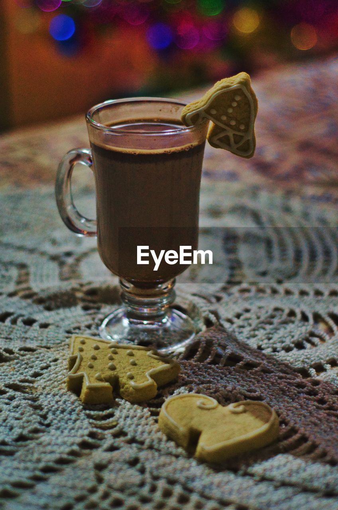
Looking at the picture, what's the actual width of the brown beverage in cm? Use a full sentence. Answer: To fit around the brown beverage, the fingers should spread 6cm.
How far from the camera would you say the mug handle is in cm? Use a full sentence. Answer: In this image, the depth of the mug handle is roughly 51cm.
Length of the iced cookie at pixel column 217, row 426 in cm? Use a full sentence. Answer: Based on the photo, the length of the iced cookie at pixel column 217, row 426 is estimated at 6cm.
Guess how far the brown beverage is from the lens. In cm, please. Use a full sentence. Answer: In this image, the depth of the brown beverage is roughly 46cm.
